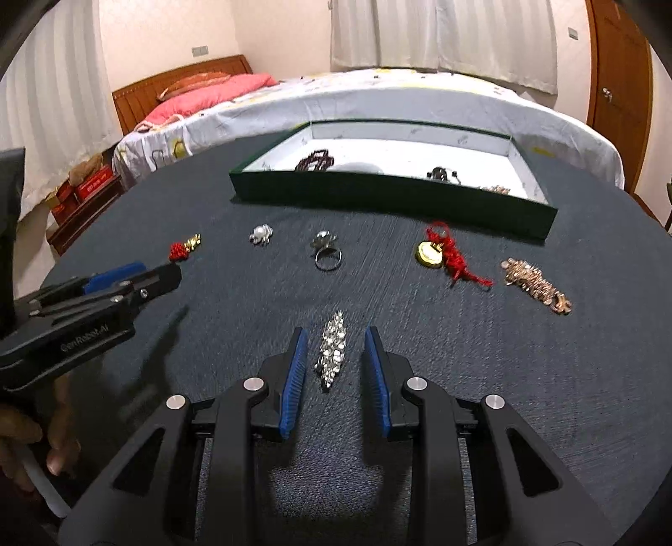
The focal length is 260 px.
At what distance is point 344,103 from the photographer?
1.716ft

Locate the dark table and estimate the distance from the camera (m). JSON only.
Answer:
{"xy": [546, 378], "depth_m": 0.099}

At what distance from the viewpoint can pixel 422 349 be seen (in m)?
0.129

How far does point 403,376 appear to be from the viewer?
3.29 inches

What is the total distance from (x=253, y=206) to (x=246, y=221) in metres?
0.027

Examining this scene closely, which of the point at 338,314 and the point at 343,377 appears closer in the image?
the point at 343,377

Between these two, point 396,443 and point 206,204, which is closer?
point 396,443

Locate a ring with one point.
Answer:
[328,252]

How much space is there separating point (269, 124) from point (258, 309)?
63.3cm

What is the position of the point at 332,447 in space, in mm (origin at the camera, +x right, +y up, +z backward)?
(-2, -81, -99)

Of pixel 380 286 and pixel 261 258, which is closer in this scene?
pixel 380 286

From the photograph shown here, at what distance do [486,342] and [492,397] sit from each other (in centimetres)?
7.0

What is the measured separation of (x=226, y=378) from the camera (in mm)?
129

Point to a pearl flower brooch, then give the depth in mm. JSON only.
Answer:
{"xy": [261, 233], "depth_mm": 214}

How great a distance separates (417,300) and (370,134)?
316 millimetres

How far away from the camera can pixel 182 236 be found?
9.65 inches

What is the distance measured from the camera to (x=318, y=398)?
4.64 inches

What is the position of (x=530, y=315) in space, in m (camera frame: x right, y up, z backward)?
(0.124, -0.028, -0.129)

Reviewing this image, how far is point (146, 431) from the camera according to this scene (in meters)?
0.047

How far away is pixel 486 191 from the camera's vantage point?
168 millimetres
